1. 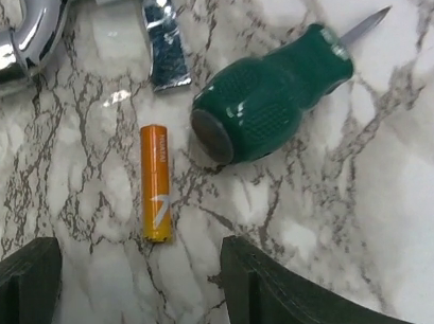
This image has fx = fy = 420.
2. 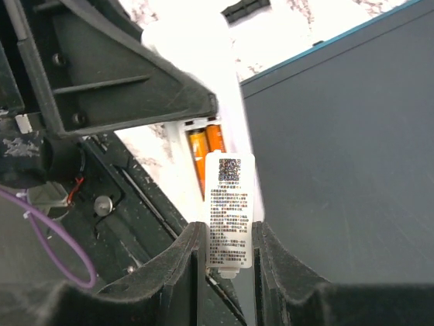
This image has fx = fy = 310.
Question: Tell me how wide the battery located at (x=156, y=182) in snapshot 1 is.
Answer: 0.4 in

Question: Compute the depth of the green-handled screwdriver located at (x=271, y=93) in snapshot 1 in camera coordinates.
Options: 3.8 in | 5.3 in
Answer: 5.3 in

